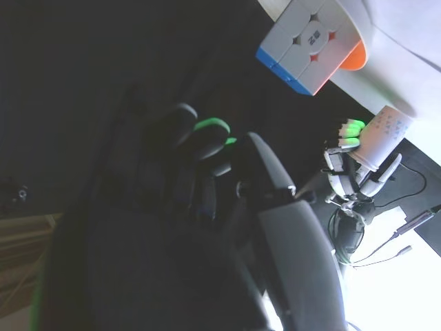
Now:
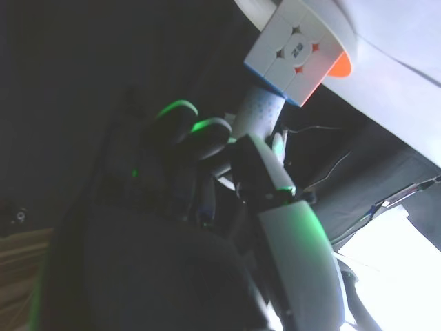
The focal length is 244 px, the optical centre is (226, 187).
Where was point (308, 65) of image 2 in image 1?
[323, 53]
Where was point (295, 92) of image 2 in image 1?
[309, 81]
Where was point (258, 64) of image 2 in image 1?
[274, 50]
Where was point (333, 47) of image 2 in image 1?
[350, 36]
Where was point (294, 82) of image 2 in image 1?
[308, 70]
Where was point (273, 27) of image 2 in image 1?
[291, 13]
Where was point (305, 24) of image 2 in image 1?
[324, 11]
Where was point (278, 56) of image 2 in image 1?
[294, 42]
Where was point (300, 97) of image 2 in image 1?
[312, 86]
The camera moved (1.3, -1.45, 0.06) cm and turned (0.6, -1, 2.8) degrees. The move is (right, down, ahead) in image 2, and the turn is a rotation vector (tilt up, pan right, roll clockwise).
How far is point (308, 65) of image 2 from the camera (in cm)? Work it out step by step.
Match in image 1: (323, 53)
Lens distortion: too large to triangulate
Depth: about 21.7 cm
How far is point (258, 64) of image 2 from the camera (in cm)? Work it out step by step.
Match in image 1: (274, 50)
Lens distortion: too large to triangulate
Depth: about 22.0 cm
